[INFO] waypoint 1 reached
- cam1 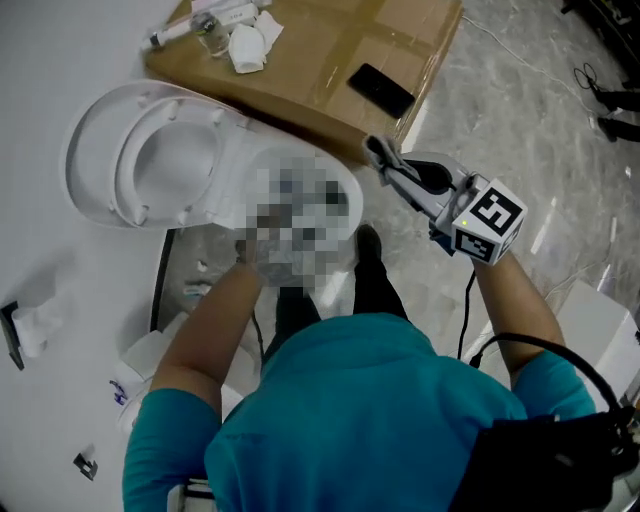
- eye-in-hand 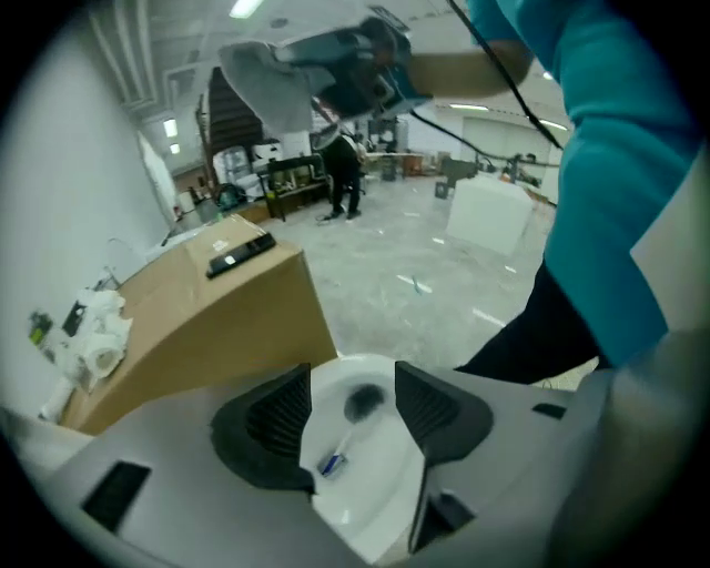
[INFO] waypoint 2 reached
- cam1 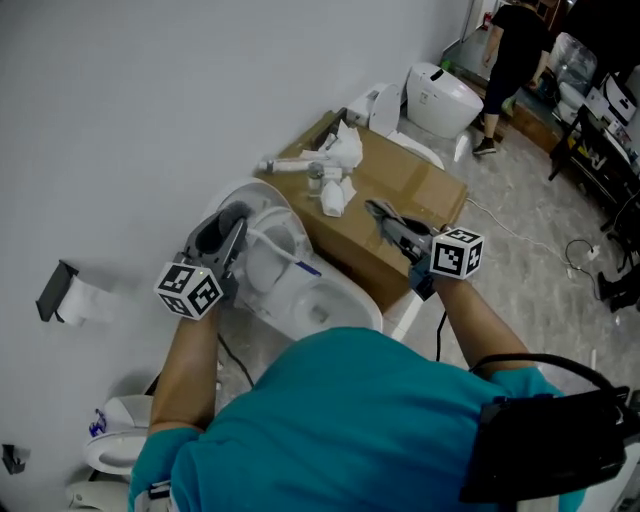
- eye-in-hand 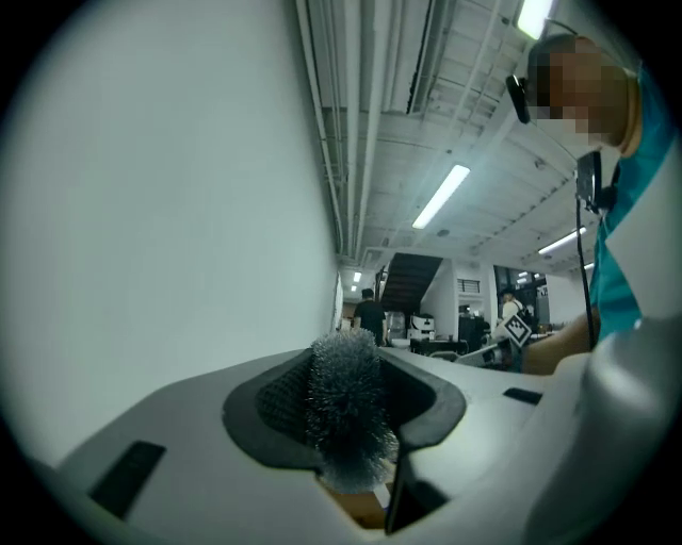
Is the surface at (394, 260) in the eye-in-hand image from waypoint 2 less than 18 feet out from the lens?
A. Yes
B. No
A. Yes

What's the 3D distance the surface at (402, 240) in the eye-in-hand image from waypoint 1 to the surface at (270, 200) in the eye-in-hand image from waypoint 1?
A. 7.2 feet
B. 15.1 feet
A. 7.2 feet

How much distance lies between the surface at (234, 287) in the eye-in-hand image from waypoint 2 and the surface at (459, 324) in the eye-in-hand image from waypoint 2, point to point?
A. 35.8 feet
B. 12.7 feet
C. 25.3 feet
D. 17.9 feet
B. 12.7 feet

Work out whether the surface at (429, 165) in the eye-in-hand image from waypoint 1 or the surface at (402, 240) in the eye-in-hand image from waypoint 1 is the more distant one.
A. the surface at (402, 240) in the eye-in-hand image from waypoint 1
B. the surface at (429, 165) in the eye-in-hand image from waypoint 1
B. the surface at (429, 165) in the eye-in-hand image from waypoint 1

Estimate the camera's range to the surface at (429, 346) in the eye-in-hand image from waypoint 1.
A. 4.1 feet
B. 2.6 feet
B. 2.6 feet

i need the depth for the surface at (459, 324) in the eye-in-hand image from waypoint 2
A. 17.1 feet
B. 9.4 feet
B. 9.4 feet

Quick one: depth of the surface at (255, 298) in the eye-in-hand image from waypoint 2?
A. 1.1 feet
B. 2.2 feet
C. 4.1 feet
B. 2.2 feet

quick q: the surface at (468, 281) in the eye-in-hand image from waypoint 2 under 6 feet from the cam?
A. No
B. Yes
A. No

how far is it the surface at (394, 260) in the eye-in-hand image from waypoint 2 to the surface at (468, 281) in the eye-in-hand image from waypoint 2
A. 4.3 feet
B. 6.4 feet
B. 6.4 feet

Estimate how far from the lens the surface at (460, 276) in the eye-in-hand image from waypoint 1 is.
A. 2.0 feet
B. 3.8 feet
B. 3.8 feet

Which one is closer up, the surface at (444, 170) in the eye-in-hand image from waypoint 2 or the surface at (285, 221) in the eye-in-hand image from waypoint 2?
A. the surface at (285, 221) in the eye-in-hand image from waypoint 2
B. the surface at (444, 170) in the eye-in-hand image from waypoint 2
A. the surface at (285, 221) in the eye-in-hand image from waypoint 2

